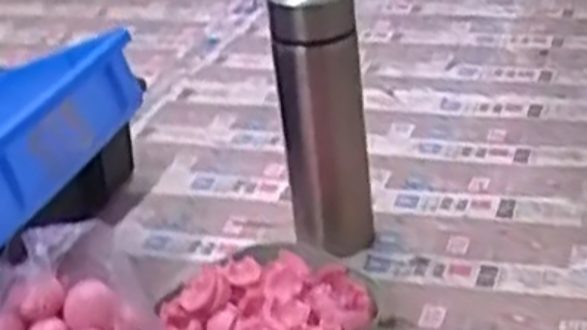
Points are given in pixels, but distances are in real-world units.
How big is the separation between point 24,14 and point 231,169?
0.579 metres

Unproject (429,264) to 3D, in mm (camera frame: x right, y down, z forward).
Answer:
(103, 75, 738)

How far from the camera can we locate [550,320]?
0.668 m

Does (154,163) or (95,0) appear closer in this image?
(154,163)

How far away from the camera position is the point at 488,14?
113.2cm

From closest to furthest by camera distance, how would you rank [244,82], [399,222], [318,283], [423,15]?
1. [318,283]
2. [399,222]
3. [244,82]
4. [423,15]

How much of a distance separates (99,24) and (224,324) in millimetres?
687

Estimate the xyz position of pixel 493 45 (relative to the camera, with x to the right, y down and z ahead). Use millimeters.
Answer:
(223, -134, 1082)

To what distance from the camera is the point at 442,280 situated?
719mm

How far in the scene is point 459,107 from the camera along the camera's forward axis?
0.962 meters

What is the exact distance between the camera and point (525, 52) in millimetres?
1055

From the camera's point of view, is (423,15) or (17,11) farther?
(17,11)

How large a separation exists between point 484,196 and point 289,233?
168mm

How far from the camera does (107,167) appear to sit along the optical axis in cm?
85.9

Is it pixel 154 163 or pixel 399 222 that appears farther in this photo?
pixel 154 163

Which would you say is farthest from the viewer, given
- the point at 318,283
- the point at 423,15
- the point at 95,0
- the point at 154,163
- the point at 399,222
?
the point at 95,0

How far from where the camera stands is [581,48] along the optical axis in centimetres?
105.6

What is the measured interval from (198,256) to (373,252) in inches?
5.47

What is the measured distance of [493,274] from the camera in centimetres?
71.8

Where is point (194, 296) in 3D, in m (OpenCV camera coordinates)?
(-0.067, 0.089, 0.664)

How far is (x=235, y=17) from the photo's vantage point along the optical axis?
4.012 ft

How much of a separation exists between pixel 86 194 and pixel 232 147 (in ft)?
0.503

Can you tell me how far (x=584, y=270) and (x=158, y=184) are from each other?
383 millimetres
